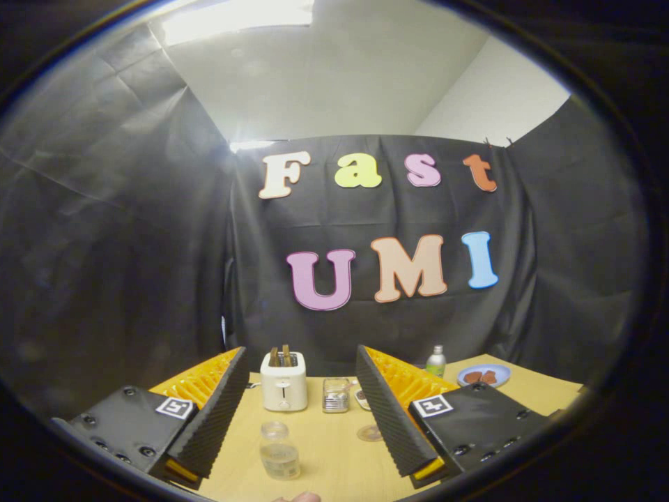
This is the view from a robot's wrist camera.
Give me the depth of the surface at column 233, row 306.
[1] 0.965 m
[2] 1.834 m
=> 1
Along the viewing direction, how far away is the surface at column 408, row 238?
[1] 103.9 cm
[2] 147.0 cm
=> 1
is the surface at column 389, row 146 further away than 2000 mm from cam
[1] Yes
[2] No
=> 2
